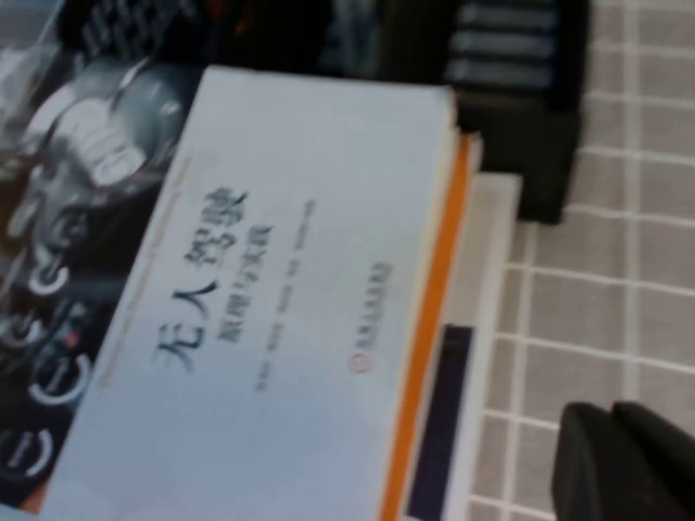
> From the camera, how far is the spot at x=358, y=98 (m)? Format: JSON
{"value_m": 0.274}
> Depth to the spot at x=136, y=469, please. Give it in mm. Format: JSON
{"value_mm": 226}
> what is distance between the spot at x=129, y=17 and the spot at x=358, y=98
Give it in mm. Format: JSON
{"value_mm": 170}
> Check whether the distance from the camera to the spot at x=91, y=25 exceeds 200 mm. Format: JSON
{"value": true}
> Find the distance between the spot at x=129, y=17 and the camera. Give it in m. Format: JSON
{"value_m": 0.367}
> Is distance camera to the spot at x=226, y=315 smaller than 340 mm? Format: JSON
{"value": true}
